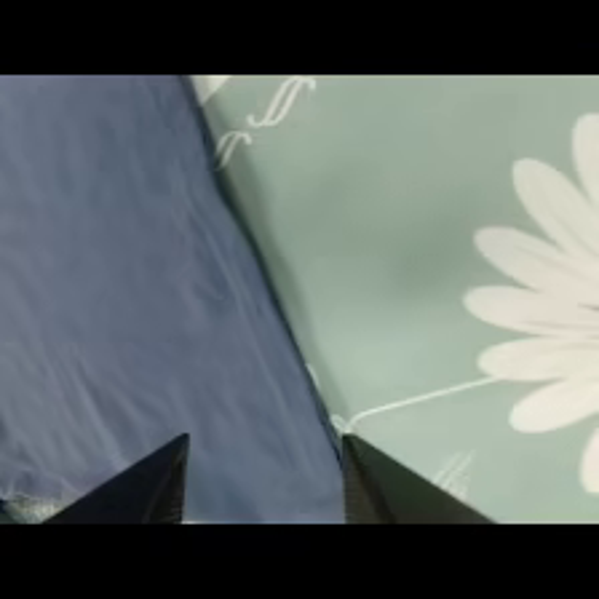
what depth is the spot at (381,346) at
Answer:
239 mm.
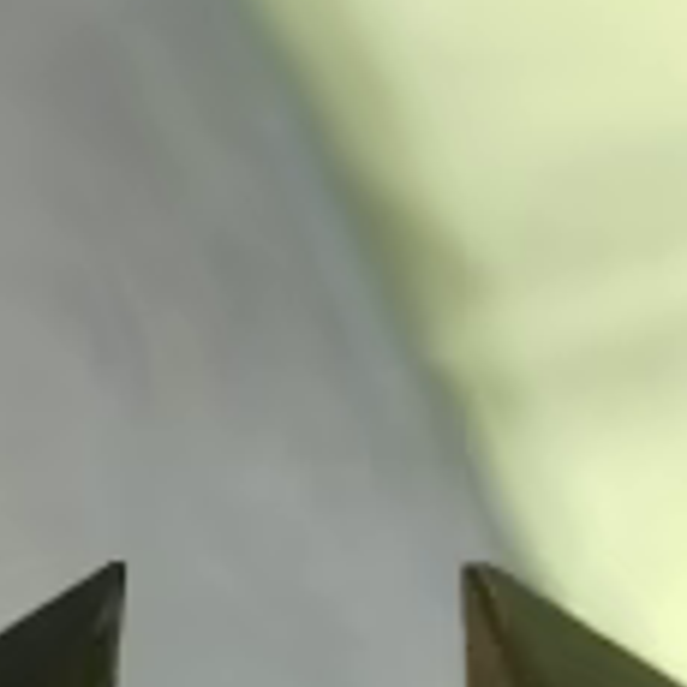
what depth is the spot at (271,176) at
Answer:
216 mm.
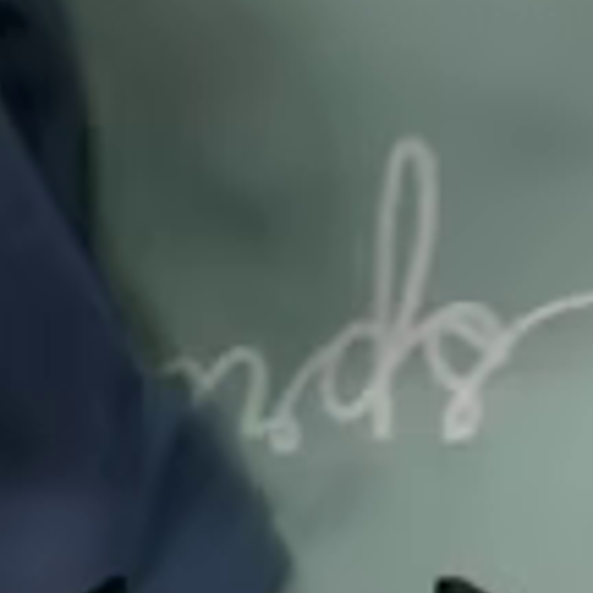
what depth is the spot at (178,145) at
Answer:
208 mm.
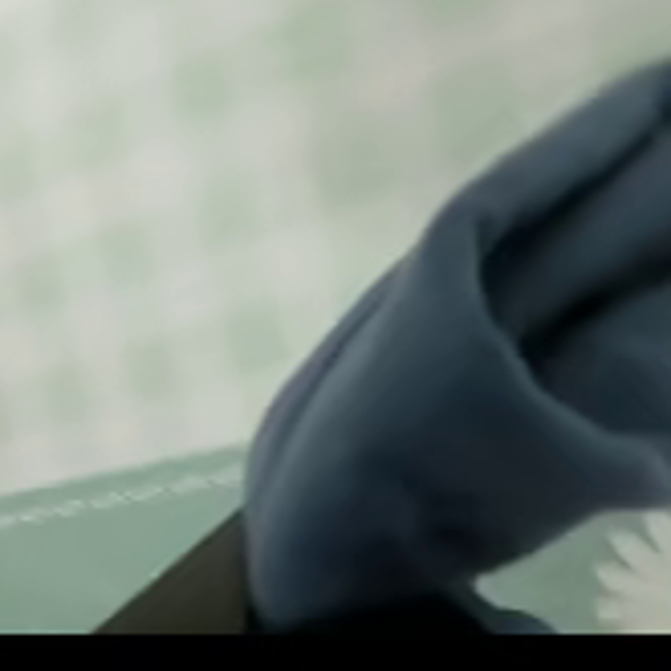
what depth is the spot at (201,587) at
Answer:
145 mm.
